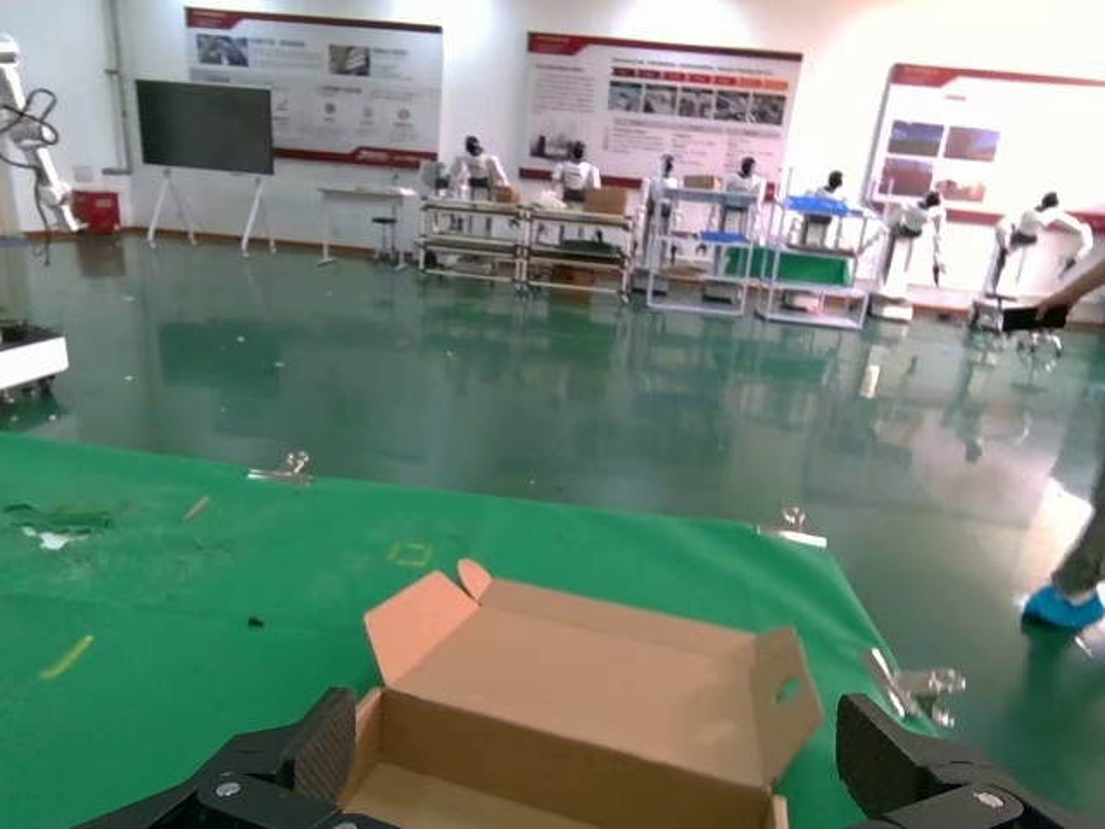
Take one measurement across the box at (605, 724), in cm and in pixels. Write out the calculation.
Physical span: about 25.2 cm
Edge pixels: (382, 690), (796, 754)
Span in the image = sqrt((796 - 382)^2 + (754 - 690)^2) = 419 px
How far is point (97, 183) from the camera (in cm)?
595.0
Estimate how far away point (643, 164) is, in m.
5.653
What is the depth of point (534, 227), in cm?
570.7
